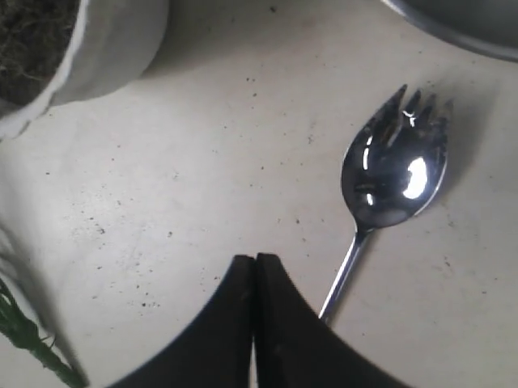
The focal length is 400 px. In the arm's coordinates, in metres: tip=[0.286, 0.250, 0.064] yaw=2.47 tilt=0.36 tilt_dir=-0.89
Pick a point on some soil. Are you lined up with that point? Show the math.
Soil: pixel (36, 27)
Where the gripper would land: (311, 202)
Gap right in the image ≈ -0.095 m
Gap up in the image ≈ 0.075 m
Image right, in the arm's axes = (cos(yaw), sin(yaw)) = (cos(2.47), sin(2.47)) = (-0.783, 0.622)
Image up, in the arm's axes = (-sin(yaw), cos(yaw)) = (-0.622, -0.783)
Move = gap right × image right + gap up × image up = -0.095 × (-0.783, 0.622) + 0.075 × (-0.622, -0.783) = (0.028, -0.118) m
Goal = tip + move = (0.286, 0.250) + (0.028, -0.118) = (0.314, 0.132) m
Distance to move = √(0.028² + (-0.118)²) = 0.121 m
Lined up (within 0.02 m)? 0.121 ≥ 0.02, so no
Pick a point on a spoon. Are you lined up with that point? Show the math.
Spoon: pixel (394, 162)
Where the gripper would land: (311, 202)
Gap right in the image ≈ 0.035 m
Gap up in the image ≈ 0.027 m
Image right, in the arm's axes = (cos(yaw), sin(yaw)) = (cos(2.47), sin(2.47)) = (-0.783, 0.622)
Image up, in the arm's axes = (-sin(yaw), cos(yaw)) = (-0.622, -0.783)
Move = gap right × image right + gap up × image up = 0.035 × (-0.783, 0.622) + 0.027 × (-0.622, -0.783) = (-0.044, 0.001) m
Goal = tip + move = (0.286, 0.250) + (-0.044, 0.001) = (0.242, 0.251) m
Distance to move = √((-0.044)² + 0.001²) = 0.044 m
Lined up (within 0.02 m)? 0.044 ≥ 0.02, so no
